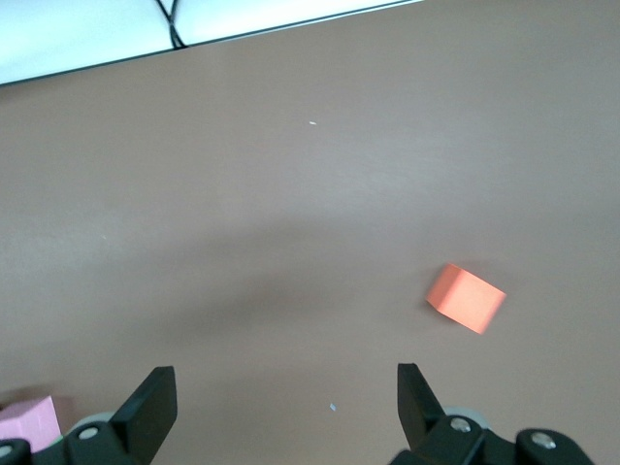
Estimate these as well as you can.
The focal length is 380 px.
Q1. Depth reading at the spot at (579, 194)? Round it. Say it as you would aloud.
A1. Fifty-one centimetres.

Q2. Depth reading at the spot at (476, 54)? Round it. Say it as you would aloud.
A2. Fifty centimetres.

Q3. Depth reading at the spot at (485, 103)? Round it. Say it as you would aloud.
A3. Fifty-one centimetres.

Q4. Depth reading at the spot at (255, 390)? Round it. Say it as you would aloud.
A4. Fifty-five centimetres.

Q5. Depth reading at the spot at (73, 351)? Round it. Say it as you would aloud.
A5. Fifty-five centimetres.

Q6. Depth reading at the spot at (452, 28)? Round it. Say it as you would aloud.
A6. Fifty centimetres.

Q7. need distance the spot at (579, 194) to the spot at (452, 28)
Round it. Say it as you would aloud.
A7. Twenty-nine centimetres.

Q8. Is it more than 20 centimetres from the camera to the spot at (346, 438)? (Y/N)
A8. Y.

